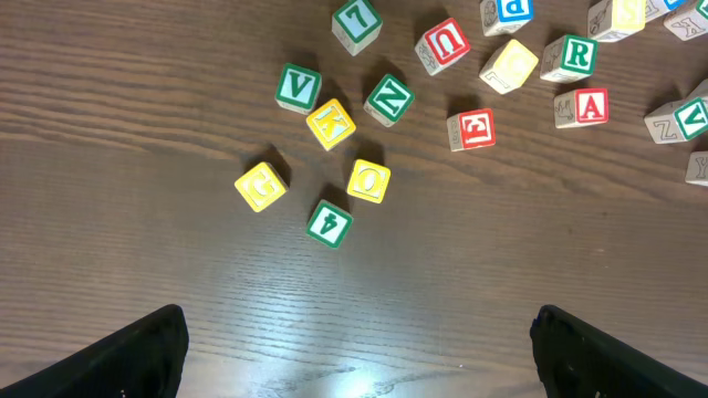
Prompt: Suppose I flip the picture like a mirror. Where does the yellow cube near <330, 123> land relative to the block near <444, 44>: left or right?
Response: right

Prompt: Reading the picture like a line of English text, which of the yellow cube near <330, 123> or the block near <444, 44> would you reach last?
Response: the block

